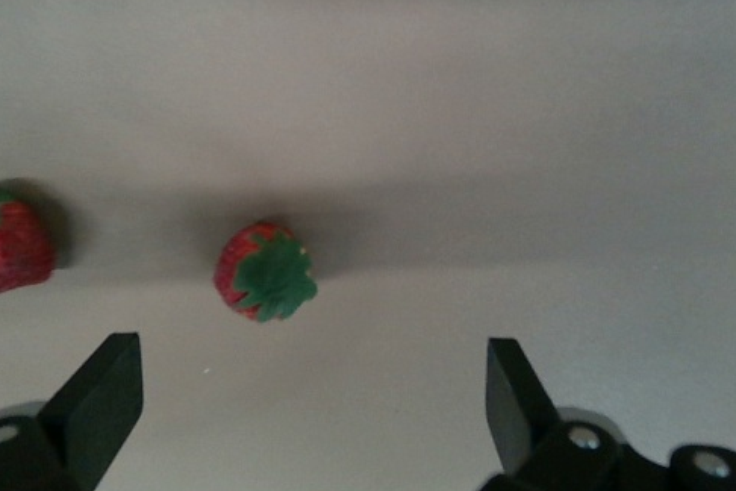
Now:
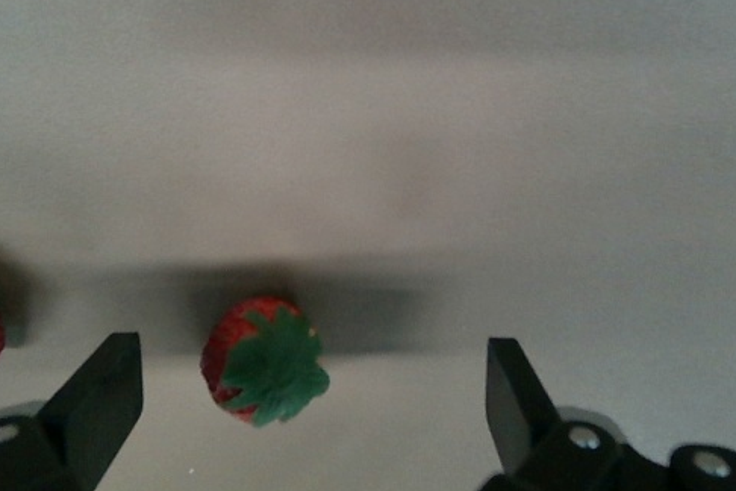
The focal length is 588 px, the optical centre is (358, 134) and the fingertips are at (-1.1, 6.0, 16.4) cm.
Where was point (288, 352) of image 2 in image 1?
[284, 265]
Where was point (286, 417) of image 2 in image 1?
[284, 315]
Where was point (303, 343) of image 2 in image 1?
[296, 258]
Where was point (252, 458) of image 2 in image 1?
[256, 355]
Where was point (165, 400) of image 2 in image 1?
[186, 306]
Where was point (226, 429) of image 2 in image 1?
[235, 326]
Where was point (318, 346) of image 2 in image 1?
[308, 261]
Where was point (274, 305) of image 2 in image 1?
[273, 229]
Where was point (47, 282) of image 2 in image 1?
[88, 214]
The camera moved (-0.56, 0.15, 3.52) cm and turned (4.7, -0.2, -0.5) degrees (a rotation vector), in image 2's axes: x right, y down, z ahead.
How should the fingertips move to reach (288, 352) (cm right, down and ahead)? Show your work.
Same point in image 1: (284, 265)
Lens distortion: small
With the camera's turn undone = (284, 265) rotated by (-4.7, 0.2, 0.5) degrees = (283, 316)
Shift in y = 316 - 352 = -36 px
Pixels from centre = 316 - 134 = 182 px
Depth = (focal length · move down - pixels from centre · move ahead) / shift = (588 · 0.15 - 182 · 3.52) / (-36) = (88.2 - 640.64) / (-36) = -552.44 / (-36) = 15.3 cm
Right of the camera = (x - centre x) · depth / focal length = (288 - 358) · 15.3 / 588 = -1.8 cm
Down from the camera = (y - centre y) · depth / focal length = (352 - 134) · 15.3 / 588 = 5.7 cm
From the fingertips = (right, down, depth) - fingertips = (-1.8, 5.7, 15.3) - (-1.1, 6.0, 16.4) = (-0.7, -0.3, -1.1) cm
Between the fingers? yes
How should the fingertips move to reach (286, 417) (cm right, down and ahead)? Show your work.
Same point in image 1: (284, 315)
Lens distortion: small
With the camera's turn undone = (284, 315) rotated by (-4.7, 0.2, 0.5) degrees = (282, 369)
Shift in y = 369 - 417 = -48 px
Pixels from centre = 369 - 134 = 235 px
Depth = (focal length · move down - pixels from centre · move ahead) / shift = (588 · 0.15 - 235 · 3.52) / (-48) = (88.2 - 827.2) / (-48) = -739 / (-48) = 15.4 cm
Right of the camera = (x - centre x) · depth / focal length = (286 - 358) · 15.4 / 588 = -1.9 cm
Down from the camera = (y - centre y) · depth / focal length = (417 - 134) · 15.4 / 588 = 7.4 cm
From the fingertips = (right, down, depth) - fingertips = (-1.9, 7.4, 15.4) - (-1.1, 6.0, 16.4) = (-0.8, 1.4, -1.0) cm
Between the fingers? maybe
